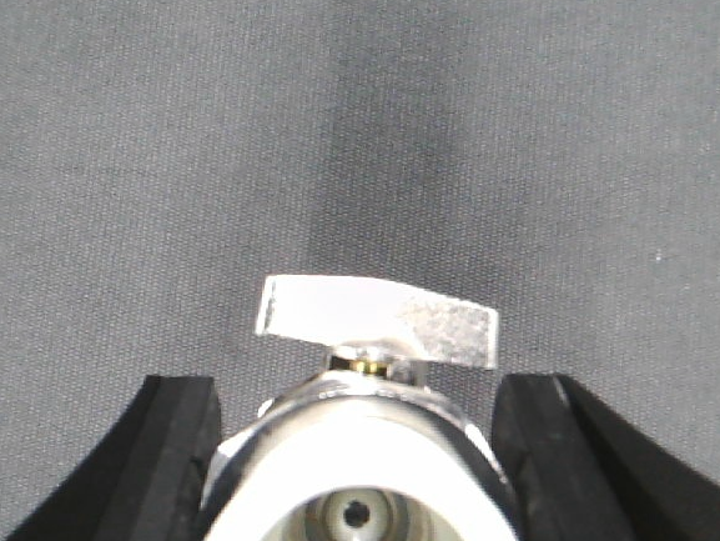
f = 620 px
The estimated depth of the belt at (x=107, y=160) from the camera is 27 cm.
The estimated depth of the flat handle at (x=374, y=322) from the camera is 12 cm.
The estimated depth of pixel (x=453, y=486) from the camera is 9 cm.
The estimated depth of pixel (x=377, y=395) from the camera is 10 cm.
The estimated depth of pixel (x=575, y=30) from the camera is 28 cm.
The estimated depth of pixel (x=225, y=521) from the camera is 9 cm.
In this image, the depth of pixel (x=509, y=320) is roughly 26 cm.
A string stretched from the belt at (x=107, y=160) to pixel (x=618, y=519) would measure 25 cm.
